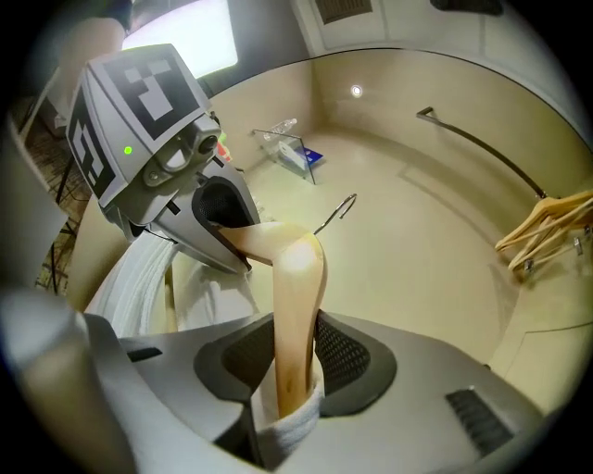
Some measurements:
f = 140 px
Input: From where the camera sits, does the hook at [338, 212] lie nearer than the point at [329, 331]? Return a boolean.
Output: false
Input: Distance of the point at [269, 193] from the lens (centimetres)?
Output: 78.4cm
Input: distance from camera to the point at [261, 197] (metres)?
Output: 0.785m
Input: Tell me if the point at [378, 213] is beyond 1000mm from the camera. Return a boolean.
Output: false
